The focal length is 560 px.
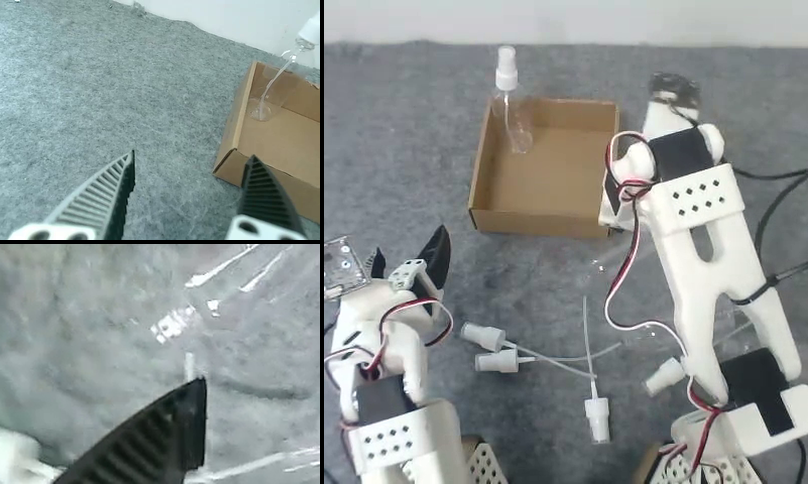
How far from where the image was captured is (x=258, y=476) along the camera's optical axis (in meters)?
0.269

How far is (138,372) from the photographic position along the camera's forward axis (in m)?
0.268

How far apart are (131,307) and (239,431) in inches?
2.98

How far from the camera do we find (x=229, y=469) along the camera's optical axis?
27.2 centimetres

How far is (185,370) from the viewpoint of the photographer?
0.261 metres

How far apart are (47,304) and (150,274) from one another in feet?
0.166

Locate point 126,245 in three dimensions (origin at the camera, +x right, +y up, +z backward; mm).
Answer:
(-15, 52, -249)

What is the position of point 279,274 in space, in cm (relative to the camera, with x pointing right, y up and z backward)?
(5.0, 3.8, -23.4)

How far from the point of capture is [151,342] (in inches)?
10.30

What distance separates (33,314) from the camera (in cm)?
27.2

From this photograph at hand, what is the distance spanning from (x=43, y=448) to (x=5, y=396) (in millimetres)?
31

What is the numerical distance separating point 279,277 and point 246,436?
3.06 inches

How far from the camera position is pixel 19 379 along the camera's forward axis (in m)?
0.286

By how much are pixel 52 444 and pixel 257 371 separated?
10.9 centimetres

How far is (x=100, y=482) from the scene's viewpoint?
105 millimetres

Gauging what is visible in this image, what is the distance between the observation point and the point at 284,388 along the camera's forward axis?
25.1 centimetres

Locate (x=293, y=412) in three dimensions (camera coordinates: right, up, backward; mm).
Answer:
(60, -23, -253)

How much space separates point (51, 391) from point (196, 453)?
16.5cm
